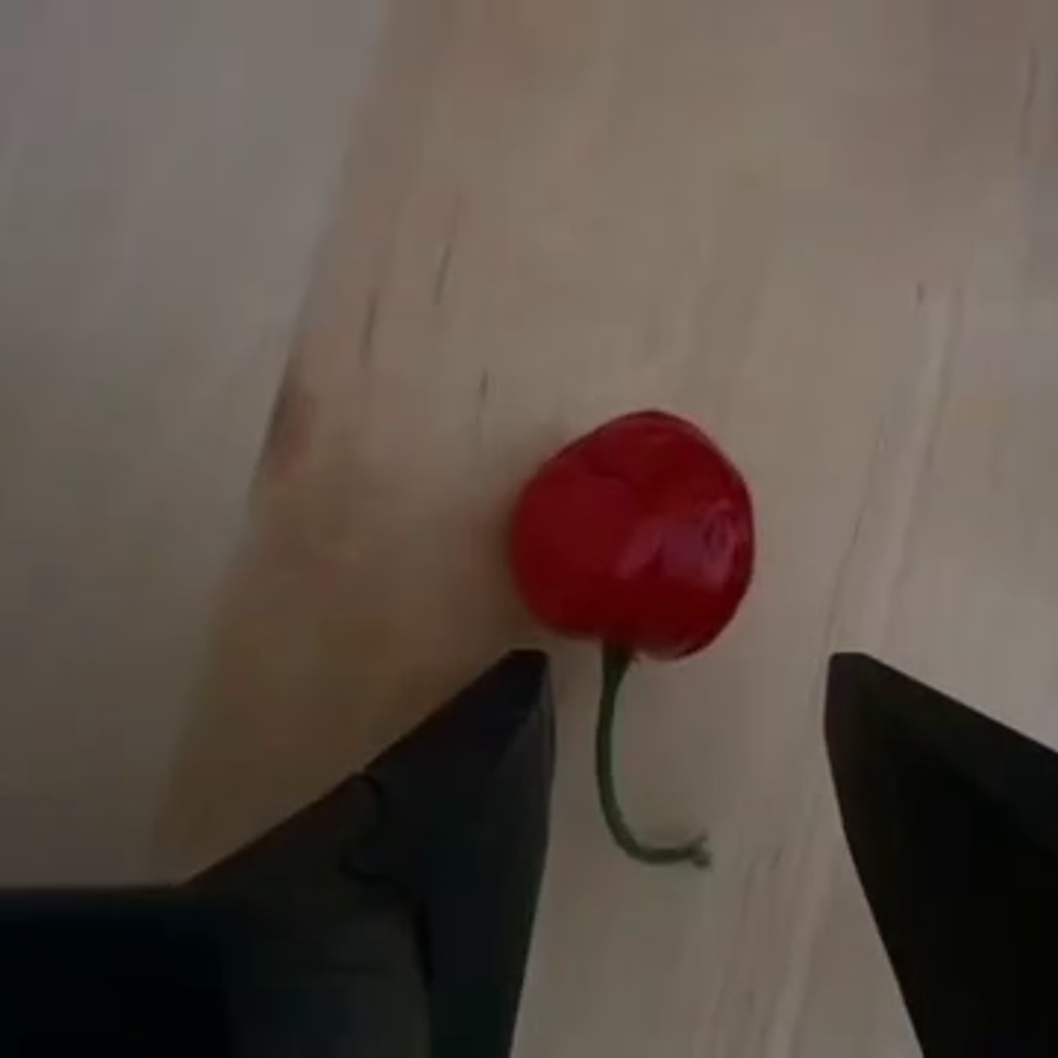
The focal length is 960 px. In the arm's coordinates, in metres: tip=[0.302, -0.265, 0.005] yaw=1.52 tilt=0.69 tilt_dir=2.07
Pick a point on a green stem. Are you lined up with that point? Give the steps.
Green stem: at (615, 659)
Where the gripper would land if it went straight down: (624, 689)
Error right in the image ≈ -0.008 m
Error up in the image ≈ 0.006 m
Image right, in the arm's axes = (cos(yaw), sin(yaw)) = (cos(1.52), sin(1.52)) = (0.051, 0.999)
Image up, in the arm's axes = (-sin(yaw), cos(yaw)) = (-0.999, 0.051)
Move = error right · image right + error up · image up = -0.008 · (0.051, 0.999) + 0.006 · (-0.999, 0.051) = (-0.006, -0.008) m
Goal = tip + move = (0.302, -0.265) + (-0.006, -0.008) = (0.296, -0.273) m
Distance to move = √((-0.006)² + (-0.008)²) = 0.010 m
Lined up (within 0.02 m)? 0.010 < 0.02, so yes
